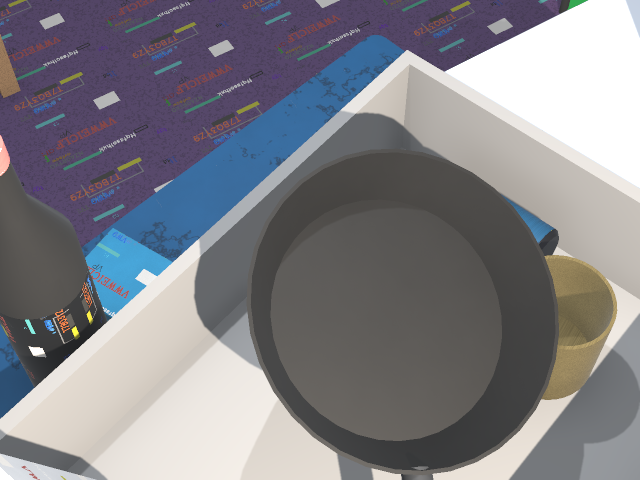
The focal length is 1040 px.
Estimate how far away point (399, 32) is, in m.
2.254
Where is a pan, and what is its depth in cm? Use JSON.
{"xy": [402, 312], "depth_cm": 79.5}
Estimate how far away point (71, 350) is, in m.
0.802
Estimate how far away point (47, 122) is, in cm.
211.9
